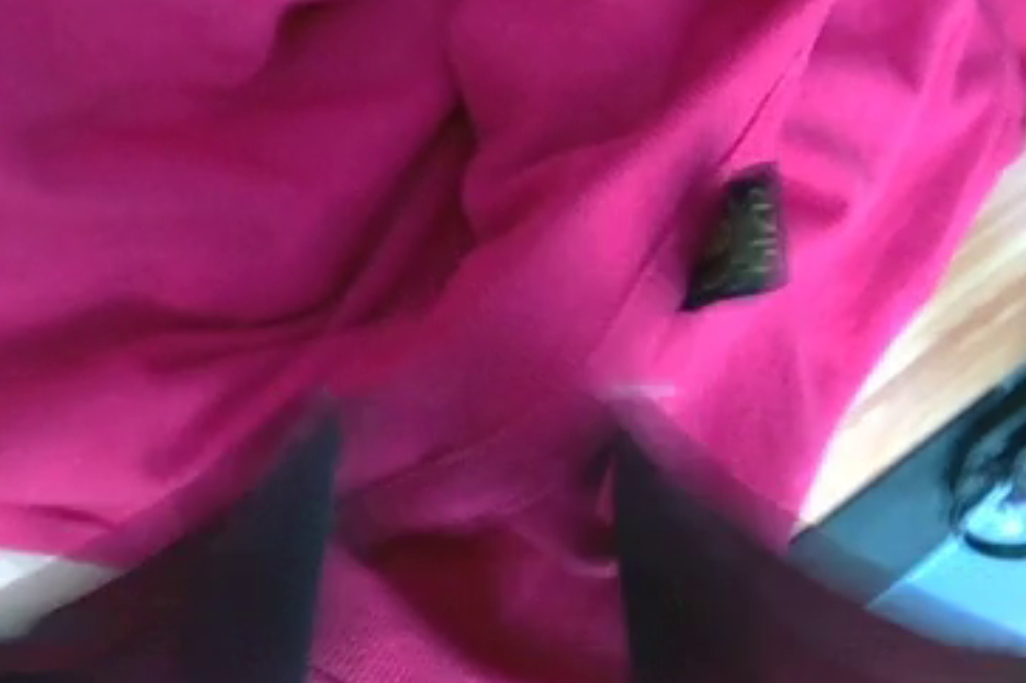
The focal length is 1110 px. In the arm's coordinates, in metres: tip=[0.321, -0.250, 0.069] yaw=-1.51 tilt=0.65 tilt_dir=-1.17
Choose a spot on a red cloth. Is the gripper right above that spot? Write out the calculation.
Red cloth: at (262, 83)
Where the gripper would land: (469, 420)
Gap right in the image ≈ -0.007 m
Gap up in the image ≈ 0.036 m
Image right, in the arm's axes = (cos(yaw), sin(yaw)) = (cos(-1.51), sin(-1.51)) = (0.061, -0.998)
Image up, in the arm's axes = (-sin(yaw), cos(yaw)) = (0.998, 0.061)
Move = gap right * image right + gap up * image up = -0.007 * (0.061, -0.998) + 0.036 * (0.998, 0.061) = (0.036, 0.009) m
New position = tip + move = (0.321, -0.250) + (0.036, 0.009) = (0.357, -0.241) m
Distance to move = sqrt(0.036^2 + 0.009^2) = 0.037 m
Lined up (within 0.02 m)? 0.037 >= 0.02, so no
